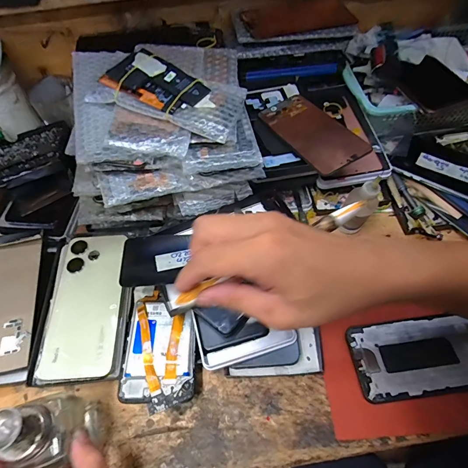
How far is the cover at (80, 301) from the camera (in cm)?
37.9
